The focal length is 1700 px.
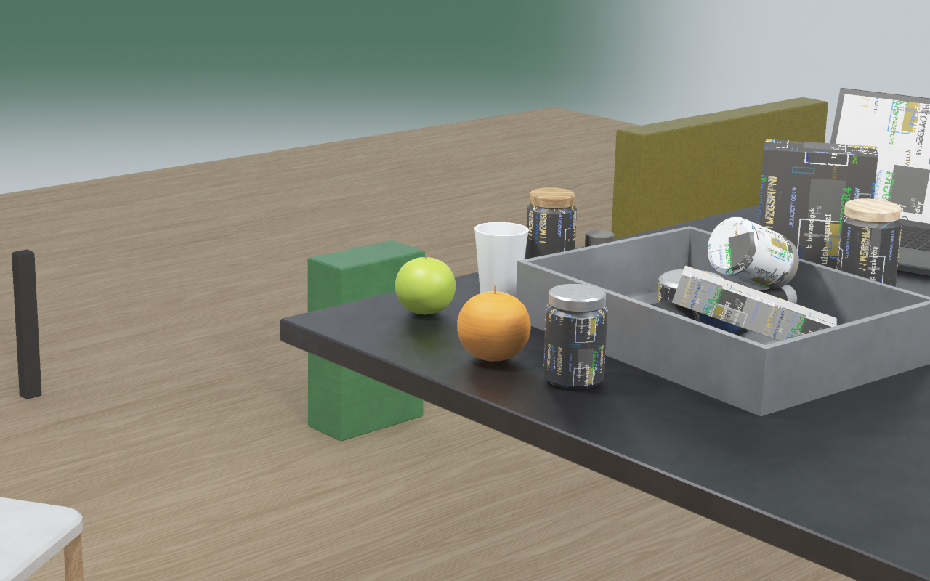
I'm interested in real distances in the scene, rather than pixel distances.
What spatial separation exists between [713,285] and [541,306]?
0.22 meters

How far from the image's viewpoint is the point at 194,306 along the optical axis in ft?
17.00

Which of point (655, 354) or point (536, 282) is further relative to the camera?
point (536, 282)

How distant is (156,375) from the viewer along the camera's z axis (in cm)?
459.4

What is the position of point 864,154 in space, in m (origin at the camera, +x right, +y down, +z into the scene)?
(0.503, -0.171, 2.131)

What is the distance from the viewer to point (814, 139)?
529.9 centimetres

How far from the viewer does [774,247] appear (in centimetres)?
201.0

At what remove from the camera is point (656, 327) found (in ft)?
6.20

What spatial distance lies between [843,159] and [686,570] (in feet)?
5.23

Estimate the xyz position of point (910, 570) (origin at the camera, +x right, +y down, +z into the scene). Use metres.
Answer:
(0.380, 0.239, 1.446)

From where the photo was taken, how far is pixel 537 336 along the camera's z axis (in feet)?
6.64

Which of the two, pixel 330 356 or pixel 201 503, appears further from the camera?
pixel 201 503

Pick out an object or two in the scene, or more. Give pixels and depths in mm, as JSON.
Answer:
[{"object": "cup", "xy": [500, 255], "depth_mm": 2119}, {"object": "box", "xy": [747, 306], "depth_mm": 1922}]

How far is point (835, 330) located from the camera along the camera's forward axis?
72.14 inches

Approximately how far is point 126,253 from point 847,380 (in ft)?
13.70

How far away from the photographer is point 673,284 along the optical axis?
2116mm

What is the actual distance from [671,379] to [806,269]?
305 mm

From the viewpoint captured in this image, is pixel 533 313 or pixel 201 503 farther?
pixel 201 503
